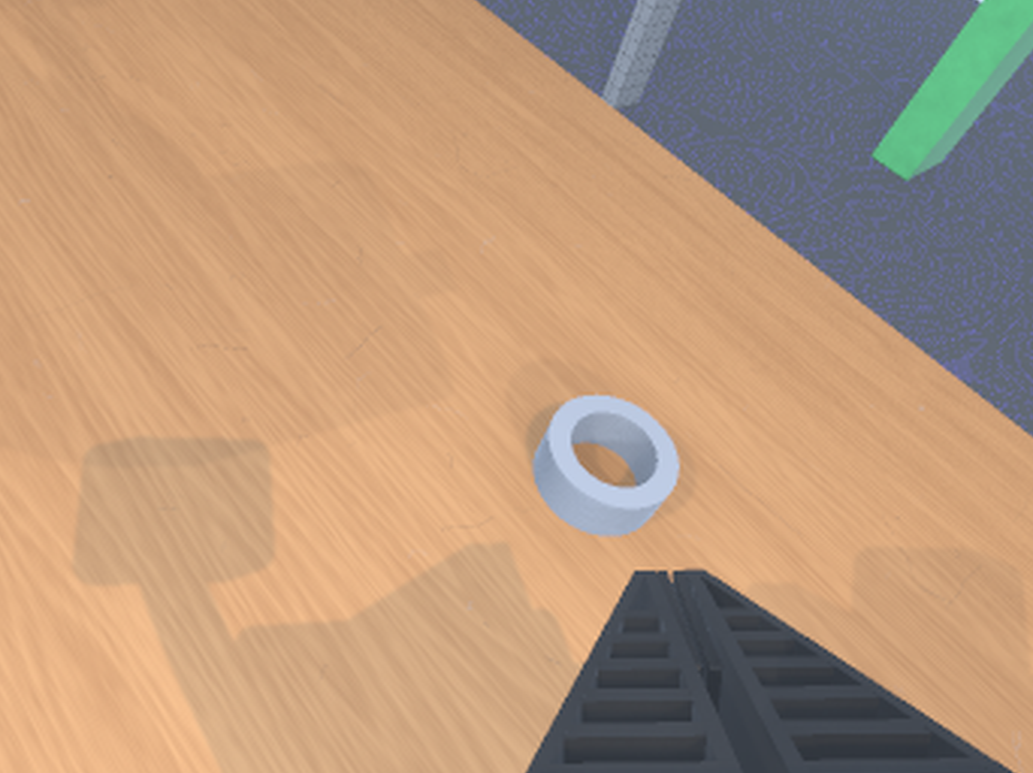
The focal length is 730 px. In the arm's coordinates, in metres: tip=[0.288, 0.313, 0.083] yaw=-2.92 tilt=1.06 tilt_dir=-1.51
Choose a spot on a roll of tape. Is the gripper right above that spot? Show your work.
Roll of tape: at (626, 442)
Going straight down, the gripper lands at: (535, 726)
Gap right in the picture ~ 0.036 m
Gap up in the picture ~ 0.101 m
Picture right, in the arm's axes = (cos(yaw), sin(yaw)) = (cos(-2.92), sin(-2.92)) = (-0.976, -0.220)
Picture up, in the arm's axes = (-sin(yaw), cos(yaw)) = (0.220, -0.976)
Move = gap right * picture right + gap up * picture up = 0.036 * (-0.976, -0.220) + 0.101 * (0.220, -0.976) = (-0.013, -0.106) m
Target = tip + move = (0.288, 0.313) + (-0.013, -0.106) = (0.275, 0.207) m
Length of the move = sqrt((-0.013)**2 + (-0.106)**2) = 0.107 m
Lined up (within 0.02 m)? 0.107 >= 0.02, so no
